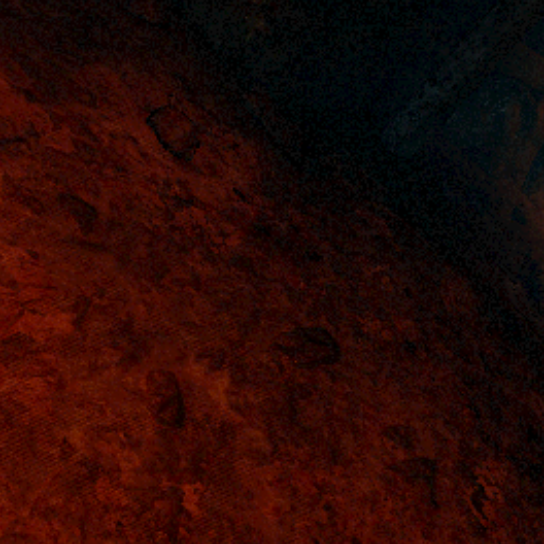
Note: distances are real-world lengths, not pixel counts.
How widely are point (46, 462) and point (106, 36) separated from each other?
2.28m

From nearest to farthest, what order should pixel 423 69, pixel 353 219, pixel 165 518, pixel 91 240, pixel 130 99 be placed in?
pixel 165 518 < pixel 91 240 < pixel 130 99 < pixel 353 219 < pixel 423 69

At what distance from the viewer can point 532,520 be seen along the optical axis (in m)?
2.70

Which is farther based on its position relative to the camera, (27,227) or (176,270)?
(176,270)

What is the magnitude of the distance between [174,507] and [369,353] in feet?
4.34

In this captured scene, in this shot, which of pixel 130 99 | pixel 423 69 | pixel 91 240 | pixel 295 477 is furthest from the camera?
pixel 423 69

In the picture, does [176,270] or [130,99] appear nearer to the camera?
[176,270]

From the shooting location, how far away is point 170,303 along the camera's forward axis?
2509mm

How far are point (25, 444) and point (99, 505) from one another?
10.4 inches

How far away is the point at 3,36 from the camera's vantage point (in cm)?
285

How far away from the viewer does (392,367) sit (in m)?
2.98

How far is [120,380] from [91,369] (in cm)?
11

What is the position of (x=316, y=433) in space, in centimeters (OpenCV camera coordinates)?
(17, 63, 246)

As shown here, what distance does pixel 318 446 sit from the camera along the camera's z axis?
96.2 inches

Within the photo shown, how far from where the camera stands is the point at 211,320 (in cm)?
257

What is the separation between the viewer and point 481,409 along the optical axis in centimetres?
310

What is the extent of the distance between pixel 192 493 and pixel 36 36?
2.19 m

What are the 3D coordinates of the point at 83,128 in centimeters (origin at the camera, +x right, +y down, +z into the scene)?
(-75, -55, 282)

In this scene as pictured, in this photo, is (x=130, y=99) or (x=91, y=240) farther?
(x=130, y=99)

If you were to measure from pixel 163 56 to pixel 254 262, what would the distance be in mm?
1245

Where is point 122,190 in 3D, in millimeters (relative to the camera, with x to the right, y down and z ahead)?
(-597, -305, 2781)

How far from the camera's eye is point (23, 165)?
8.21 ft

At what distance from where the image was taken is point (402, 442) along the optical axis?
2.64m
